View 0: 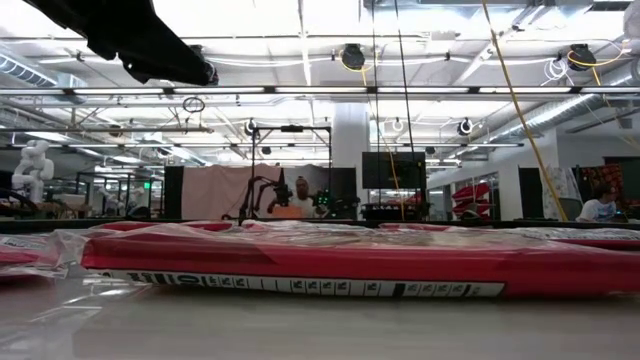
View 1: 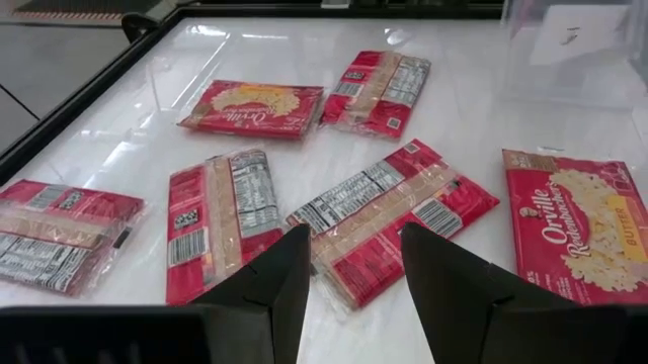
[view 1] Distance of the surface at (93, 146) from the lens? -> 15.9 inches
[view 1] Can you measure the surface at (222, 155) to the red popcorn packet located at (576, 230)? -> 13.3 inches
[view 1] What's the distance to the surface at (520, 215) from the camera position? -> 10.5 inches
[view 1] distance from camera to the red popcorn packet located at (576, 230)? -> 10.0 inches
